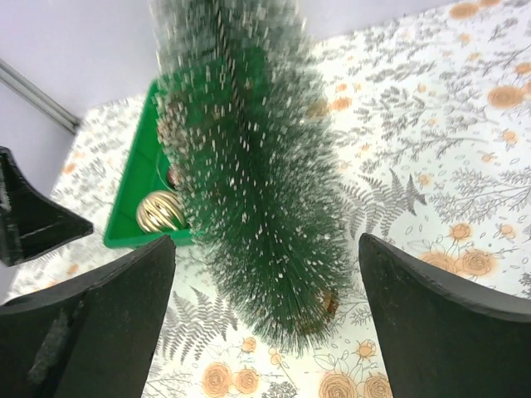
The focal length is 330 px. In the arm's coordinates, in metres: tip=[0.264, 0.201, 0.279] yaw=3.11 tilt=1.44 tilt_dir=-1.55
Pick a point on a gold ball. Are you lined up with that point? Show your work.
Gold ball: pixel (159, 209)
Where the gripper would land, going straight down: (362, 338)
Offset right in the picture ≈ -0.247 m
Offset up in the picture ≈ 0.179 m
Picture right, in the arm's axes = (cos(yaw), sin(yaw)) = (cos(3.11), sin(3.11)) = (-1.000, 0.032)
Picture up, in the arm's axes = (-sin(yaw), cos(yaw)) = (-0.032, -1.000)
Move = offset right · picture right + offset up · picture up = -0.247 · (-1.000, 0.032) + 0.179 · (-0.032, -1.000) = (0.241, -0.187) m
New position = tip + move = (0.264, 0.201) + (0.241, -0.187) = (0.505, 0.014) m
Distance to move = √(0.241² + (-0.187)²) = 0.305 m
Lined up (within 0.02 m)? 0.305 ≥ 0.02, so no
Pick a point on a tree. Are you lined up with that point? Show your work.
Tree: pixel (246, 123)
Where the gripper would land, going straight down: (362, 338)
Offset right in the picture ≈ -0.002 m
Offset up in the picture ≈ 0.059 m
Picture right, in the arm's axes = (cos(yaw), sin(yaw)) = (cos(3.11), sin(3.11)) = (-1.000, 0.032)
Picture up, in the arm's axes = (-sin(yaw), cos(yaw)) = (-0.032, -1.000)
Move = offset right · picture right + offset up · picture up = -0.002 · (-1.000, 0.032) + 0.059 · (-0.032, -1.000) = (0.000, -0.059) m
New position = tip + move = (0.264, 0.201) + (0.000, -0.059) = (0.264, 0.142) m
Distance to move = √(0.000² + (-0.059)²) = 0.059 m
Lined up (within 0.02 m)? 0.059 ≥ 0.02, so no
